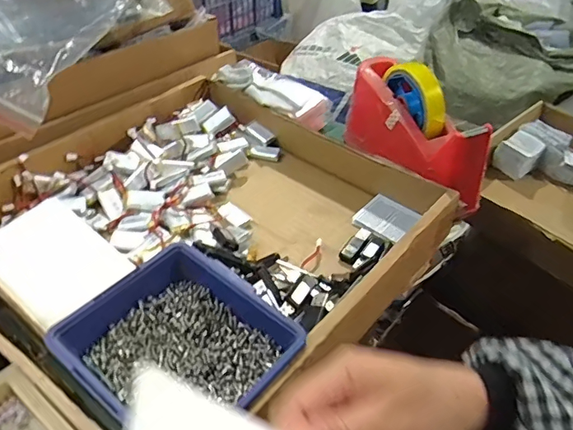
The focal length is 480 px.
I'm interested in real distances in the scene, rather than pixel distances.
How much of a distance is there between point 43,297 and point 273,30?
1.64 meters

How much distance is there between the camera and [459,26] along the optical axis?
4.459ft

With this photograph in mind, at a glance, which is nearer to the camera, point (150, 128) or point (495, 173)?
point (150, 128)

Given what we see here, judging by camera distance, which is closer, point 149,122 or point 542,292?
point 149,122

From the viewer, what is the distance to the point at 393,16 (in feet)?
4.26

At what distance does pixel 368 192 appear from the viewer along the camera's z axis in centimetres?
54.7

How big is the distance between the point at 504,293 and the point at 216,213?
0.59m

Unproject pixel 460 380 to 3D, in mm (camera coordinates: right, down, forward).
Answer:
(95, 90, 256)

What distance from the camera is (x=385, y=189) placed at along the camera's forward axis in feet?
1.73

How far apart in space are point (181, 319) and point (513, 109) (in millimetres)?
1155

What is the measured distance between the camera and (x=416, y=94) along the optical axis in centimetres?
51.4

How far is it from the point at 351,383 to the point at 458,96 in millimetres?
1220

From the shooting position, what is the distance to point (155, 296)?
0.39 m

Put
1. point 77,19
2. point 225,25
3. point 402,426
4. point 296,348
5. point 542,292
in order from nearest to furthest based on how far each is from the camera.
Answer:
point 402,426, point 296,348, point 77,19, point 542,292, point 225,25

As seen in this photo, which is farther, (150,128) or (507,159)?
(507,159)

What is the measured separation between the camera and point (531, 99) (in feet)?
3.97

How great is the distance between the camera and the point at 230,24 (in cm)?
168.1

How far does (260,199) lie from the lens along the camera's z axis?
1.788 feet

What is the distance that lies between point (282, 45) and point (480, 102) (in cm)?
77.4

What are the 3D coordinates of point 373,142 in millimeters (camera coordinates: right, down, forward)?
(102, -85, 558)

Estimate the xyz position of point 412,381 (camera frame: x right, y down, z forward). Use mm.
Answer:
(64, 85, 243)

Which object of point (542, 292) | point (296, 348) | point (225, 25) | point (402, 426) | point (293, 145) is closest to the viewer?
point (402, 426)

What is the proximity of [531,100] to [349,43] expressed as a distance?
0.52 meters
